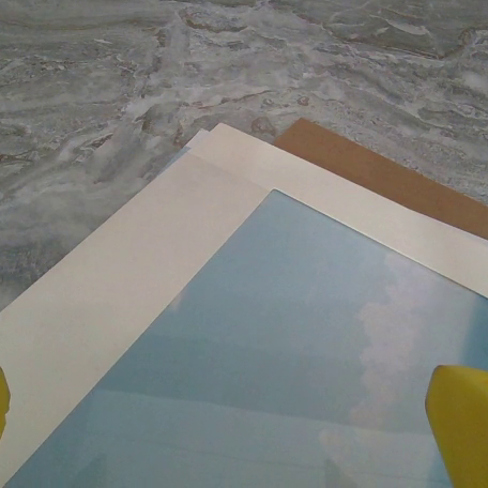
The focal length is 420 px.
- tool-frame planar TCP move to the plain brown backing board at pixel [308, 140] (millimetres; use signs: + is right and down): 49, -20
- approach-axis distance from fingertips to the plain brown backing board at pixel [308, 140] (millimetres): 152
